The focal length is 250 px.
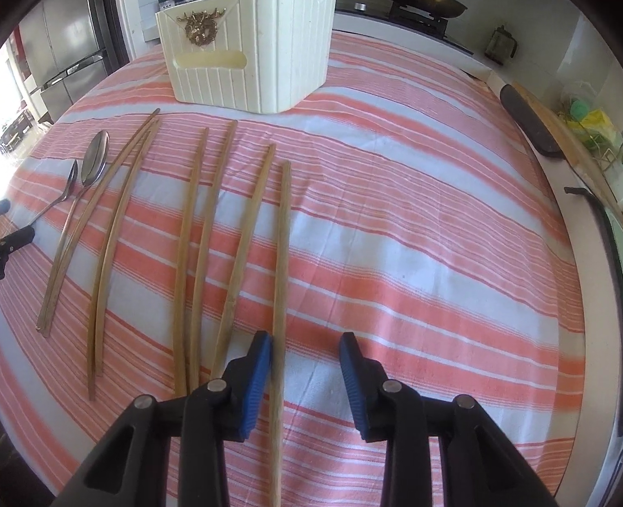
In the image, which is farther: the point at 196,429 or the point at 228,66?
the point at 228,66

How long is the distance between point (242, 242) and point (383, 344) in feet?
0.325

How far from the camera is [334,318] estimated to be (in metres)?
0.130

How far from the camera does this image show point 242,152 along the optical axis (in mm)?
183

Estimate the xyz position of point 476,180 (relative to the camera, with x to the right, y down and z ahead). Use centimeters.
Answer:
(15.9, -7.3, 19.7)

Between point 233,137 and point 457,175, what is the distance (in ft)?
0.659

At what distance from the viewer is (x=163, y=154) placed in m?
0.179

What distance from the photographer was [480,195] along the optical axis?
188mm

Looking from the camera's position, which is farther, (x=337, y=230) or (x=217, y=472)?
(x=337, y=230)

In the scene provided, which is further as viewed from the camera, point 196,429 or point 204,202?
point 204,202

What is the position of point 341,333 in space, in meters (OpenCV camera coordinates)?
(0.016, 0.041, 0.126)

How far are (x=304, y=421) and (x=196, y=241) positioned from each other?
0.120 meters

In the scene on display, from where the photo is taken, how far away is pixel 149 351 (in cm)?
11.0

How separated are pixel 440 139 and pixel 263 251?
0.217 meters

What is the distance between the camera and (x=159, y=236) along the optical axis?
0.144m

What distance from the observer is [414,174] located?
0.187 m

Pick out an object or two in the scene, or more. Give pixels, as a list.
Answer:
- gold stag emblem [201,30]

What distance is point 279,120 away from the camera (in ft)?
0.679
